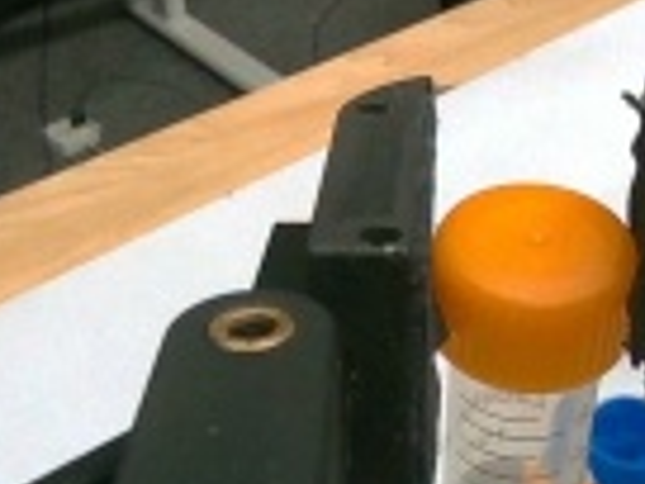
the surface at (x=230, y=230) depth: 45.3 cm
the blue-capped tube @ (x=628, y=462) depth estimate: 19.1 cm
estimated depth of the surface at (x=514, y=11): 66.1 cm
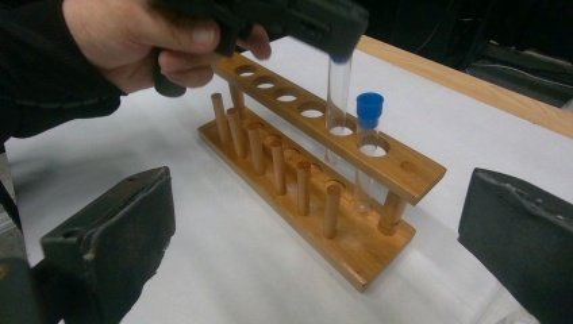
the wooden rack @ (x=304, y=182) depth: 21.8 cm
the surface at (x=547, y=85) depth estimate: 151.3 cm
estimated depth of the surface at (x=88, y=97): 22.7 cm
